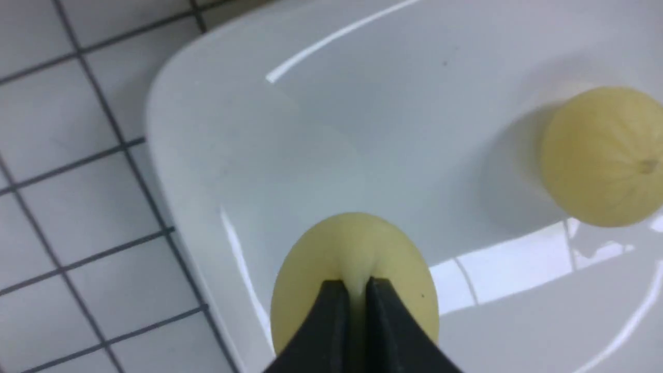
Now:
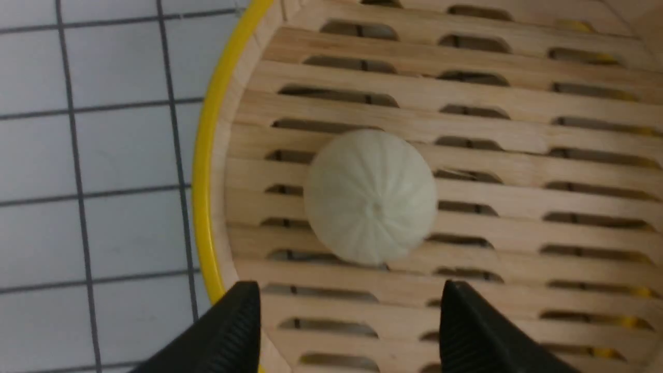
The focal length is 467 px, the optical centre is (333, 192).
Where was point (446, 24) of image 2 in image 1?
out of view
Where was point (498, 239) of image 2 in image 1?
out of view
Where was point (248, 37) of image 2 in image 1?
out of view
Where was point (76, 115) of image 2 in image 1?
out of view
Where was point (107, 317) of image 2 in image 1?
out of view
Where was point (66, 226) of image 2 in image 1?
out of view
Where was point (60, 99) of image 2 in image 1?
out of view
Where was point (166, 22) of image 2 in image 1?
out of view
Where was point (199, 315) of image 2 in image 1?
on the gripper
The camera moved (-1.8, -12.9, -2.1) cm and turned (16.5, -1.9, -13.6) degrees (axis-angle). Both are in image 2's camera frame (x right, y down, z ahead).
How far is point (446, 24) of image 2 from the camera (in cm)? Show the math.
Same point in image 1: out of view, so can't triangulate
Depth by eye ≈ 22.2 cm
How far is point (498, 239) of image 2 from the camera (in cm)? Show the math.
Same point in image 1: out of view, so can't triangulate
Depth by eye ≈ 21.2 cm
